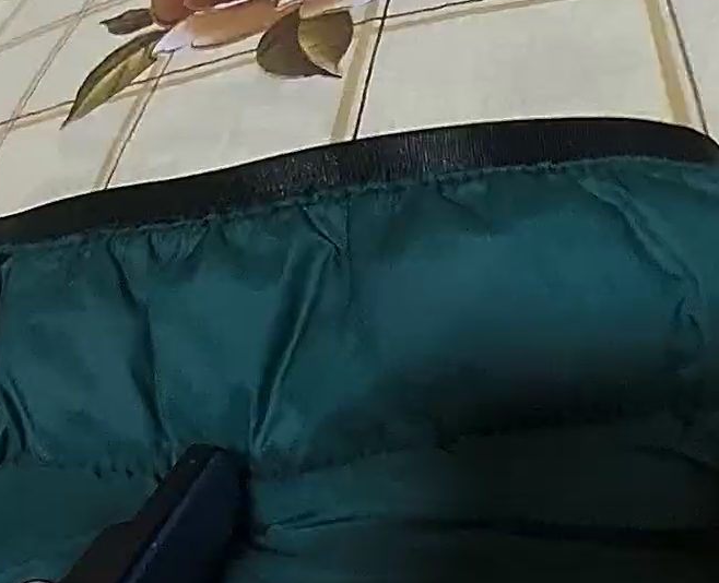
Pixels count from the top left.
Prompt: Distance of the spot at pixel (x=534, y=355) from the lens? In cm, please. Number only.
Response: 11.5

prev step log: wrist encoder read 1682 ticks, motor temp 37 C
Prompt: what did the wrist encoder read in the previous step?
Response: The wrist encoder read 1682 ticks.

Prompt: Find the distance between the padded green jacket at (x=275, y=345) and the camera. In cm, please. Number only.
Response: 13.0

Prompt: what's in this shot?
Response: A dark teal padded fabric item with black edging lies on a cream checked cloth with a floral print, with a dark gripper finger reaching in from the bottom.

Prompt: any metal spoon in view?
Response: No, no spoon in view.

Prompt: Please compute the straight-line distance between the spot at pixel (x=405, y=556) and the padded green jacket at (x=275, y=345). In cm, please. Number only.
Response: 4.6

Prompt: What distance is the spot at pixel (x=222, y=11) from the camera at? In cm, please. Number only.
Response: 30.5

